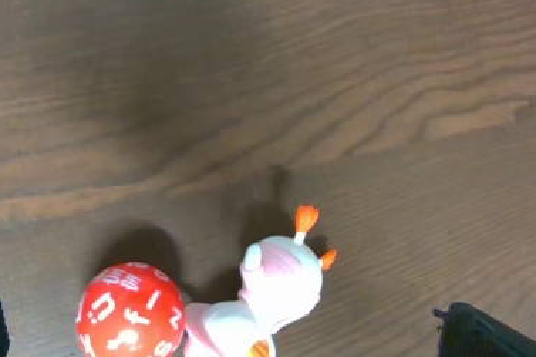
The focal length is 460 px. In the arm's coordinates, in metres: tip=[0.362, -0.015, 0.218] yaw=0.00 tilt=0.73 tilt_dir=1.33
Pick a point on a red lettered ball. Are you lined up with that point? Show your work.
Red lettered ball: pixel (132, 319)
Spot straight below the gripper: (153, 312)
Error right in the image ≈ -0.011 m
Error up in the image ≈ -0.004 m
Image right, in the arm's axes = (cos(yaw), sin(yaw)) = (cos(0.00), sin(0.00)) = (1.000, 0.000)
Image up, in the arm's axes = (-sin(yaw), cos(yaw)) = (0.000, 1.000)
Move = error right * image right + error up * image up = -0.011 * (1.000, 0.000) + (-0.004) * (0.000, 1.000) = (-0.011, -0.004) m
New position = tip + move = (0.362, -0.015) + (-0.011, -0.004) = (0.351, -0.019) m
Length of the move = sqrt((-0.011)^2 + (-0.004)^2) = 0.012 m
Lined up (within 0.02 m)? 0.012 < 0.02, so yes
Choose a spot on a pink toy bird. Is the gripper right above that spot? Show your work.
Pink toy bird: pixel (262, 305)
Spot straight below the gripper: (153, 312)
Error right in the image ≈ 0.067 m
Error up in the image ≈ 0.004 m
Image right, in the arm's axes = (cos(yaw), sin(yaw)) = (cos(0.00), sin(0.00)) = (1.000, 0.000)
Image up, in the arm's axes = (-sin(yaw), cos(yaw)) = (0.000, 1.000)
Move = error right * image right + error up * image up = 0.067 * (1.000, 0.000) + 0.004 * (0.000, 1.000) = (0.067, 0.004) m
New position = tip + move = (0.362, -0.015) + (0.067, 0.004) = (0.429, -0.011) m
Length of the move = sqrt(0.067^2 + 0.004^2) = 0.067 m
Lined up (within 0.02 m)? 0.067 >= 0.02, so no
